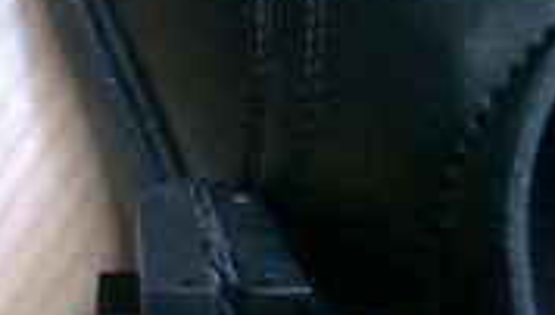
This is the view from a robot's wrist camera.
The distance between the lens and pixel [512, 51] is 8.7 centimetres.
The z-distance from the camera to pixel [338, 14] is 9.4 centimetres.
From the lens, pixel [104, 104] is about 13.1 centimetres away.
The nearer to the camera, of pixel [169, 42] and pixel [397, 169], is pixel [397, 169].
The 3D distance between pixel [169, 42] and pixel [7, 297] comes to 5.7 centimetres.
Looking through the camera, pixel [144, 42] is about 12.7 centimetres away.
